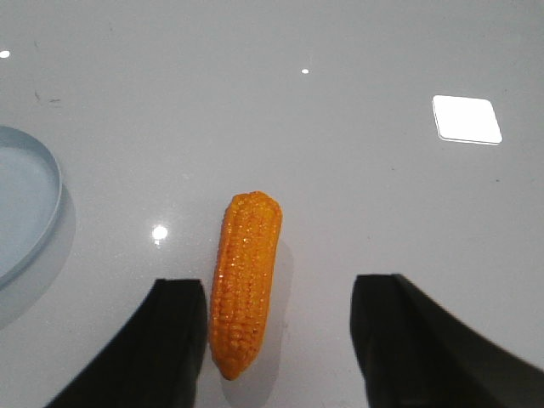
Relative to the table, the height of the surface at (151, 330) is 0.21 meters.
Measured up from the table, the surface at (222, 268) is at 0.04 meters.
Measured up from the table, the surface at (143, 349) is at 0.21 meters.
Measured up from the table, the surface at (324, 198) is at 0.00 meters.
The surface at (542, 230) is 0.00 meters above the table.
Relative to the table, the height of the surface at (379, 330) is 0.21 meters.
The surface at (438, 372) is 0.22 meters above the table.
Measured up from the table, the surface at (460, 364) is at 0.23 meters.
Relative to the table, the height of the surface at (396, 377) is 0.22 meters.
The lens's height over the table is 0.30 meters.
